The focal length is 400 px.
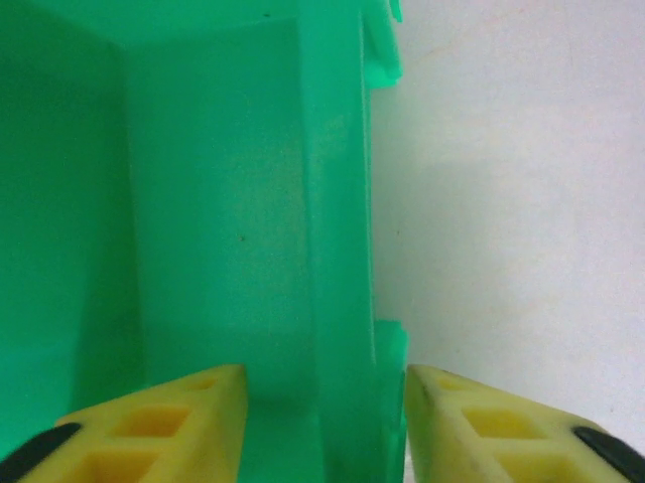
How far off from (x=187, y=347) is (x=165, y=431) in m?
0.097

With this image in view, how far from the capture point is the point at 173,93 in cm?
15.6

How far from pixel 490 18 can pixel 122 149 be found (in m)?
0.143

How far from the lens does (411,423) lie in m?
0.086

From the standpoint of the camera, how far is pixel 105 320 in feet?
0.502

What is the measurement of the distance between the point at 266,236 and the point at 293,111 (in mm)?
48

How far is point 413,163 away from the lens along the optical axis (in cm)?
13.6

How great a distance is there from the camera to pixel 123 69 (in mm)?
157

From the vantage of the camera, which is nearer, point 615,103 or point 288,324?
point 615,103

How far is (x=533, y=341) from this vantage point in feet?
0.431

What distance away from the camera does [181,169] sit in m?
0.159

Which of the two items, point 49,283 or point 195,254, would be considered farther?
point 195,254

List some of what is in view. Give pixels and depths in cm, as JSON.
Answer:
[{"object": "green bin", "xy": [201, 200], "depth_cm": 15.9}]

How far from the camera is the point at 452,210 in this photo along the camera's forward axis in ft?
0.440

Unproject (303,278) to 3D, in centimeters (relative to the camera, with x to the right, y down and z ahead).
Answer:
(-0.6, 1.4, 15.1)

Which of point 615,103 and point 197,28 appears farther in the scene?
point 197,28

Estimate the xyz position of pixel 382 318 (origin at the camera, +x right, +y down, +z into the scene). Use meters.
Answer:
(0.023, 0.028, 0.145)

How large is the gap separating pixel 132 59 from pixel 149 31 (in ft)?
0.051
